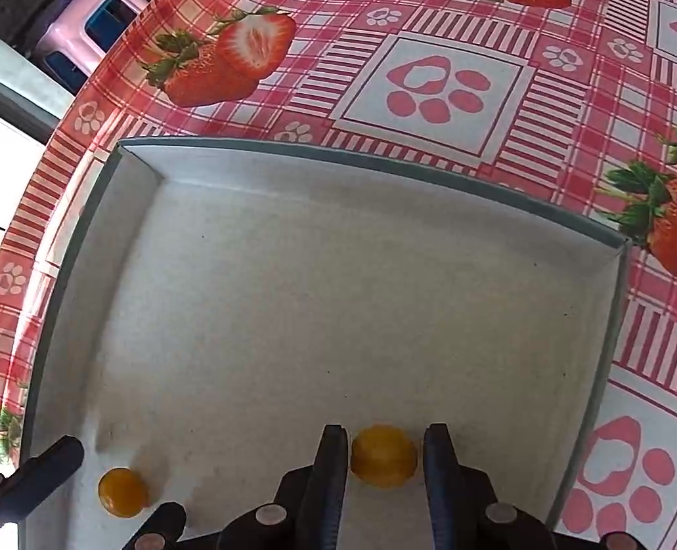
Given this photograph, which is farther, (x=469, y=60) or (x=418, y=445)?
(x=469, y=60)

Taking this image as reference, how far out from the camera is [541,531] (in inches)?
2.31

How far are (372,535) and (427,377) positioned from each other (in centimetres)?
5.8

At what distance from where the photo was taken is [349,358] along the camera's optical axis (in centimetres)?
13.7

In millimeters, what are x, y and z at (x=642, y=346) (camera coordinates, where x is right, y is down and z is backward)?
(105, 21, -110)

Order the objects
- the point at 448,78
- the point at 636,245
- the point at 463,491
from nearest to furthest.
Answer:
the point at 463,491, the point at 636,245, the point at 448,78

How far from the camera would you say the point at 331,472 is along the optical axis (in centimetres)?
8.9

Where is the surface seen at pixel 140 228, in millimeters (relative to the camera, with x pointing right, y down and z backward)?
(-101, -26, -188)

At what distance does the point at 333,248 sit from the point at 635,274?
11.4 cm

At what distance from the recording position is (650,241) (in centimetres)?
11.9

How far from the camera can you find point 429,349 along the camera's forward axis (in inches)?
5.11

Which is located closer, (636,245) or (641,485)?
(641,485)

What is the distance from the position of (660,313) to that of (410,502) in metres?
0.11

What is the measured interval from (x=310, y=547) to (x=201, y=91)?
0.22 m

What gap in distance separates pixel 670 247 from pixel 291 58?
7.98 inches

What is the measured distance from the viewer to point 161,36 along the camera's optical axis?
0.628ft

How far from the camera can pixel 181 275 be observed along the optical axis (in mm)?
171

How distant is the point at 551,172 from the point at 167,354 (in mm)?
174

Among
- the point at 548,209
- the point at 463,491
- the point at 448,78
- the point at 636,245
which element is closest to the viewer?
the point at 463,491

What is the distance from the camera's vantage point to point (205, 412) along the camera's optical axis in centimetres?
14.7

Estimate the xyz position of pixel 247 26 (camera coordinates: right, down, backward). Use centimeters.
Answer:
(-5.9, -15.6, -21.4)

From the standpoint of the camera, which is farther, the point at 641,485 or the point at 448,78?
the point at 448,78

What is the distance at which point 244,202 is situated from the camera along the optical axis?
0.563 ft
